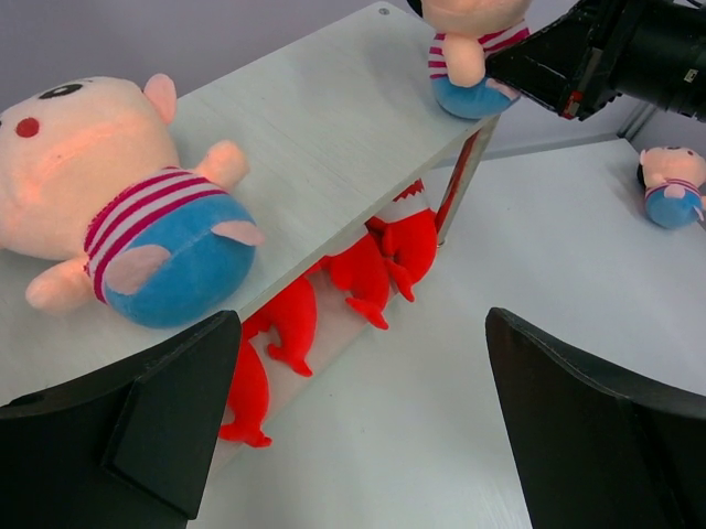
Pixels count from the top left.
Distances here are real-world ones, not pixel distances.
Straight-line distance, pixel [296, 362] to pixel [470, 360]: 27 centimetres.
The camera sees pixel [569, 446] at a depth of 9 centimetres.
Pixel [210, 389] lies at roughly 12 centimetres from the camera.
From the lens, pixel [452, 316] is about 68 centimetres away.
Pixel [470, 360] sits 64 centimetres from the camera.
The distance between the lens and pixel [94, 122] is 22 centimetres.
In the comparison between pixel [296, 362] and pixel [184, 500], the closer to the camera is pixel [184, 500].
